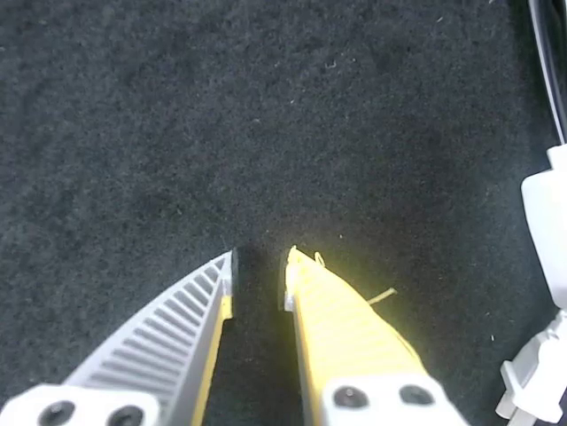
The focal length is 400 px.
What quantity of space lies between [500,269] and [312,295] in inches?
3.11

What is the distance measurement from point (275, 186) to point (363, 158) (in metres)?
0.030

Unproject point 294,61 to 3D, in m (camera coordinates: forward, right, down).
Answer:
(0.122, 0.006, -0.044)

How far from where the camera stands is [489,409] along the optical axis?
143 millimetres

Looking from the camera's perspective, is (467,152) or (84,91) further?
(467,152)

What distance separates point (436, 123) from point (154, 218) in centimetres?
9.4

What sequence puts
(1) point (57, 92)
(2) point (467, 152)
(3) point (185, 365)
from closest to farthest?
(3) point (185, 365) → (1) point (57, 92) → (2) point (467, 152)

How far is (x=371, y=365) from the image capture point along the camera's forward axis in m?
0.078

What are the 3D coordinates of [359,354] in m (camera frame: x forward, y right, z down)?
(0.081, 0.017, 0.030)

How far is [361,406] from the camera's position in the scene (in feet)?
0.228

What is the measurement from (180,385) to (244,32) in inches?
3.75

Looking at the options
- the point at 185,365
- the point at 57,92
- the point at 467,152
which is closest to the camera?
the point at 185,365

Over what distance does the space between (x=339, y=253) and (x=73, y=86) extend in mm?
92

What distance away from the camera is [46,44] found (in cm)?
10.9

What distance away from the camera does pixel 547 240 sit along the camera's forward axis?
5.24 inches

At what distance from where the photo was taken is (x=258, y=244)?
12.4cm

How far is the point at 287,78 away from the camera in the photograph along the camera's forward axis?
0.122m

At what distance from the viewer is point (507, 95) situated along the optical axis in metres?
0.136

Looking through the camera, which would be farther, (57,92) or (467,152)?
(467,152)

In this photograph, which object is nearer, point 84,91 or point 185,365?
point 185,365

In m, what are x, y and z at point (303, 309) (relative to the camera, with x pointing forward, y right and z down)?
(0.096, 0.007, 0.024)

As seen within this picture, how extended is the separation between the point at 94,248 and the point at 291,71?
0.254ft

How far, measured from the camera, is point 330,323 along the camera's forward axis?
3.58 inches
